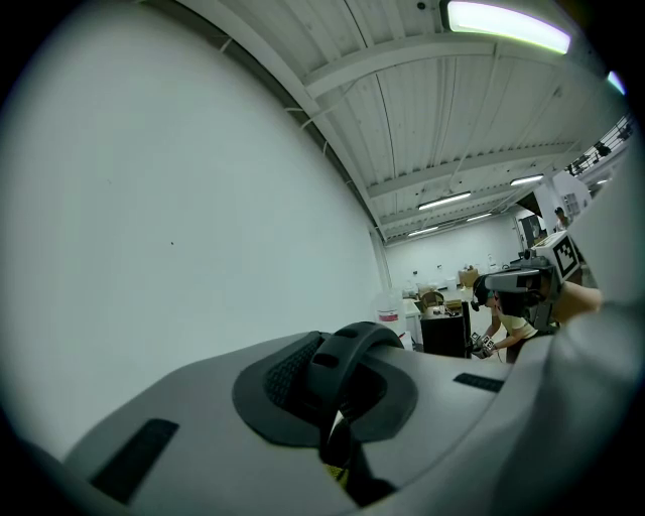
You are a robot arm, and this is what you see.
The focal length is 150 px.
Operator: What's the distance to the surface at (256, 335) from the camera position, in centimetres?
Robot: Roughly 31.7 cm.
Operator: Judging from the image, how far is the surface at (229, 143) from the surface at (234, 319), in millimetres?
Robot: Just about 485 mm.
